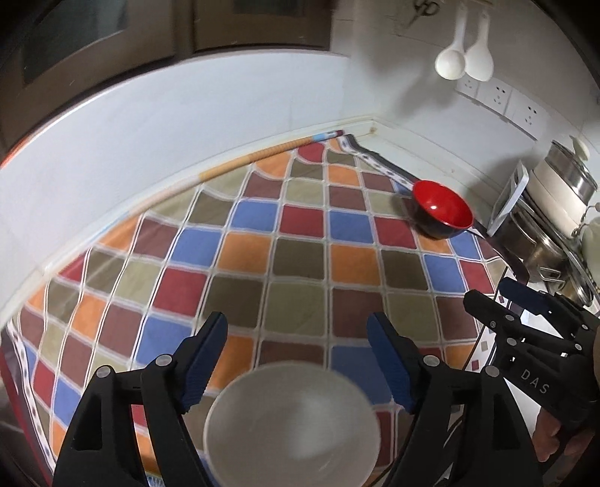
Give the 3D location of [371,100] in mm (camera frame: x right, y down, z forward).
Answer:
(215, -446, 536)

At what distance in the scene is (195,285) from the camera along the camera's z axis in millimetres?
265

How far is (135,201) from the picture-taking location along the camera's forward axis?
28.9cm

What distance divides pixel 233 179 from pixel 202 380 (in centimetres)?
35.6

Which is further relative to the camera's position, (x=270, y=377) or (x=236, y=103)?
(x=236, y=103)

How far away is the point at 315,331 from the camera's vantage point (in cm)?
23.8

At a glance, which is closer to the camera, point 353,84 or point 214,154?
point 214,154

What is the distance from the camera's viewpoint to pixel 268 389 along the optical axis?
15.9 centimetres

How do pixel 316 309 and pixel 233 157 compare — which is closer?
pixel 316 309

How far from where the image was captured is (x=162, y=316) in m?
0.24

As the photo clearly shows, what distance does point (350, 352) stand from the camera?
0.22 metres

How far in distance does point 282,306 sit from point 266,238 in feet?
0.35

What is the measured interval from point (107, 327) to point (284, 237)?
28.1 centimetres

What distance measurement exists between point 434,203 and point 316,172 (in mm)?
231

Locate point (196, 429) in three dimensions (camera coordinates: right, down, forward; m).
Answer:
(-0.099, 0.171, 0.161)

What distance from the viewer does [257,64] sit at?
11.22 inches

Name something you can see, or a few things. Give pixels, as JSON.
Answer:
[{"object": "seemingly unheld white bowl", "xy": [292, 423]}]

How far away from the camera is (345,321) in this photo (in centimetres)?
24.6
